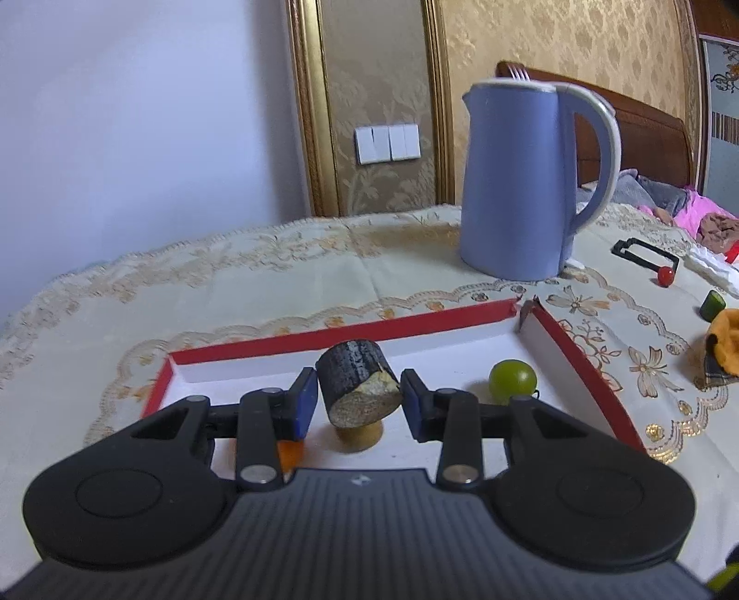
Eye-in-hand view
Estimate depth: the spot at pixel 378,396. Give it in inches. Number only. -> 5
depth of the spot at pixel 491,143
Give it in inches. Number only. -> 13
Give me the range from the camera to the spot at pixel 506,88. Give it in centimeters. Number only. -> 29
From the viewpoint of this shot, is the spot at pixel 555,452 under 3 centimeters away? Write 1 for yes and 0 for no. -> 0
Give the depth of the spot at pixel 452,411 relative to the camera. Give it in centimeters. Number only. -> 9
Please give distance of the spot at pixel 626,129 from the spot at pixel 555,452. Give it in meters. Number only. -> 1.67
